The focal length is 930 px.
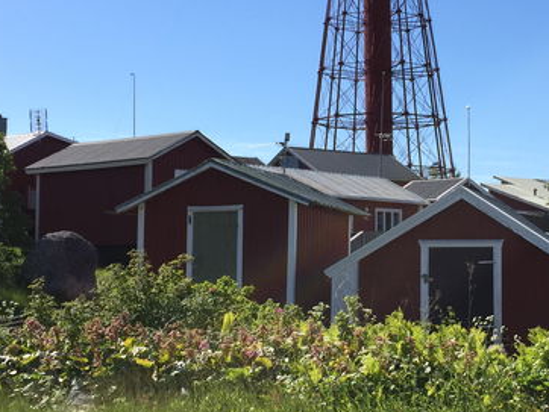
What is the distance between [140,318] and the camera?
12071 millimetres

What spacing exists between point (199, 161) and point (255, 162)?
1795 centimetres

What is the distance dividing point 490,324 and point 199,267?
7899 millimetres

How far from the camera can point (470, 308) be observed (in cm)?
1569

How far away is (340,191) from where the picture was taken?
24.6 metres

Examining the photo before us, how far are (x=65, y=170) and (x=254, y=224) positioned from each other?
1421 centimetres

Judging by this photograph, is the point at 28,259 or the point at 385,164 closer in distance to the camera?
the point at 28,259

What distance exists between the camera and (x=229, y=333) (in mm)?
9965

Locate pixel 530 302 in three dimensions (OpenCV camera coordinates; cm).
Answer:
(416, 158, 1485)

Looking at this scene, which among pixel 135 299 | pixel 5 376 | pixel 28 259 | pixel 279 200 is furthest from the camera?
pixel 28 259

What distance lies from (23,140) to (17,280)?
17152 millimetres

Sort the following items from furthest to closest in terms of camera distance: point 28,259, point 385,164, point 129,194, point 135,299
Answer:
1. point 385,164
2. point 129,194
3. point 28,259
4. point 135,299

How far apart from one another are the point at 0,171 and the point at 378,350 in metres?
17.9

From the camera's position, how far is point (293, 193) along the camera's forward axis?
1937 cm

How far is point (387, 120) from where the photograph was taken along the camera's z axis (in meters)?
42.8

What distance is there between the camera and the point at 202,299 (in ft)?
41.5

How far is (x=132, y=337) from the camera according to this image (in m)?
10.0

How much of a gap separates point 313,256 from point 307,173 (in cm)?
705

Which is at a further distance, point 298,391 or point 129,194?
point 129,194

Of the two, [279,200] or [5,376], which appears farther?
[279,200]

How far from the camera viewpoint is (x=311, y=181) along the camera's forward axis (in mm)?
25159

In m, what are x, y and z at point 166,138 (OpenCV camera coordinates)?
(-3.58, -2.29, 31.98)

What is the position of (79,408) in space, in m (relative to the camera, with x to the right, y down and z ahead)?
(-1.71, 1.81, 8.78)
